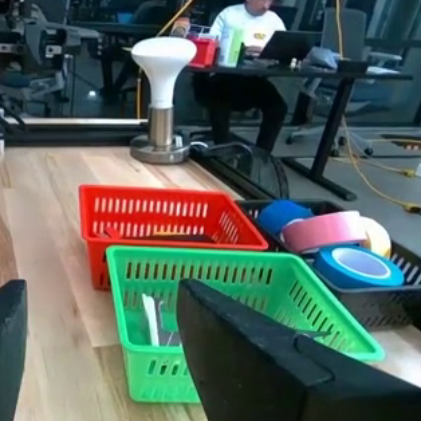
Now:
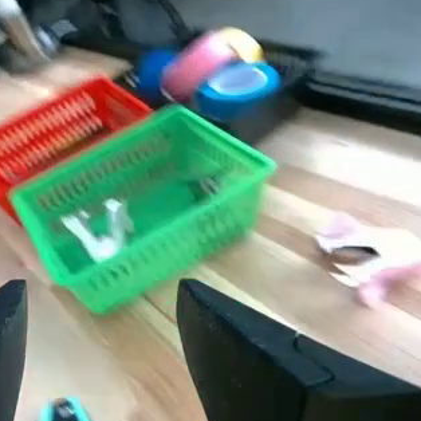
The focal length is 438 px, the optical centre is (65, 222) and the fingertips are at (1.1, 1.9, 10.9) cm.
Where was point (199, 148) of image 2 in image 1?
[296, 300]
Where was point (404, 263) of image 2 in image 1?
out of view
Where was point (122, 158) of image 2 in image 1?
[220, 272]
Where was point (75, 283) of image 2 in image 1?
[134, 353]
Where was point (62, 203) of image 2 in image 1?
[146, 280]
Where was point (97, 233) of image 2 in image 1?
[165, 327]
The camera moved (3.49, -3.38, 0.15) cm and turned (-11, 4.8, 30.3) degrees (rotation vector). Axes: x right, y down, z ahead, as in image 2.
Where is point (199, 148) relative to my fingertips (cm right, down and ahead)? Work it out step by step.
Match in image 1: (296, 300)
Lens distortion: small
Without the rotation = (296, 300) rotated by (11, -4.8, -30.3) degrees = (240, 104)
Parallax in y = 104 - 148 = -44 px
Pixels from centre = 104 - 222 = -118 px
Depth = (focal length × move down - pixels from centre × move ahead) / parallax = (438 × (-3.38) - (-118) × 0.15) / (-44) = (-1480.44 - (-17.7)) / (-44) = -1462.74 / (-44) = 33.2 cm
Right of the camera = (x - centre x) × depth / focal length = (199 - 65) × 33.2 / 438 = 10.2 cm
Down from the camera = (y - centre y) × depth / focal length = (148 - 222) × 33.2 / 438 = -5.6 cm
Offset = (right, down, depth) - fingertips = (10.2, -5.6, 33.2) - (1.1, 1.9, 10.9) = (9.1, -7.5, 22.3) cm
Would the fingertips close on that exact spot? no
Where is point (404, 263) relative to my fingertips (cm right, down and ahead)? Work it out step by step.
Match in image 1: out of view, so can't triangulate
Depth by eye ≈ 23.5 cm
Right of the camera ≈ 18.4 cm
Down from the camera ≈ 2.3 cm
Offset = (right, down, depth) - fingertips = (18.4, 2.3, 23.5) - (1.1, 1.9, 10.9) = (17.3, 0.4, 12.6) cm
Would the fingertips close on that exact spot? no
